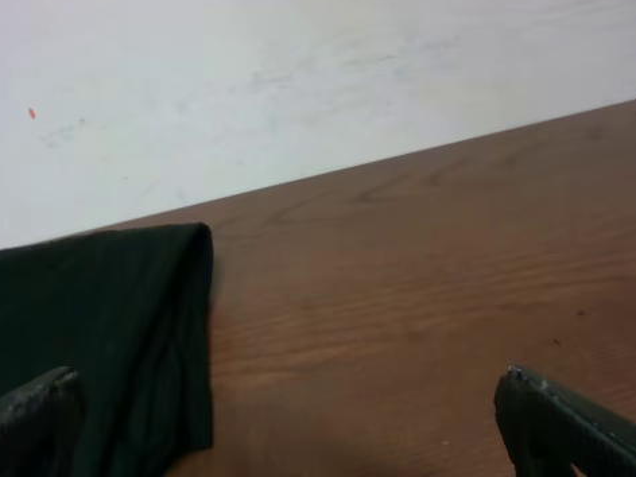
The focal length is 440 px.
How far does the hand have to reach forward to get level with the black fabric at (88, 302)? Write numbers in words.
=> eighteen centimetres
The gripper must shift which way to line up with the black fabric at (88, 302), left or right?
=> left
